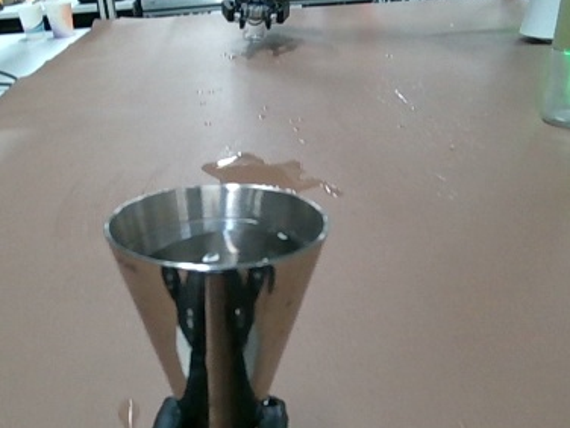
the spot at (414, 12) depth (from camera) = 153 cm
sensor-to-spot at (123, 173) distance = 62 cm
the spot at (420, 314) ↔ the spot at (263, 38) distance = 105 cm
